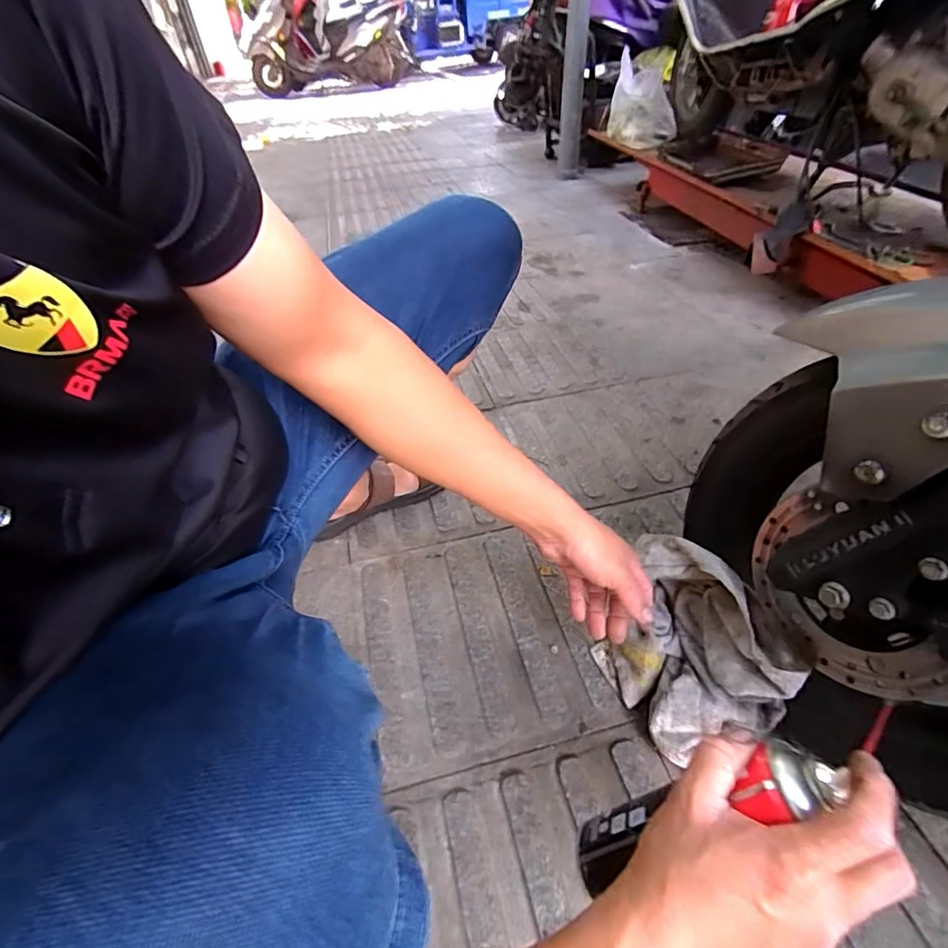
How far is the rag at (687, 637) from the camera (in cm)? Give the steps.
Opposite edges: (636, 540), (775, 728)
Actual size ~ 24.7 cm
Size in pixels = sqrt((775 - 636)**2 + (728 - 540)**2) = 234 px
Focal length ~ 490 px
Distance = focal length * actual size / size in pixels = 490 * 24.7 / 234 = 51.7 cm
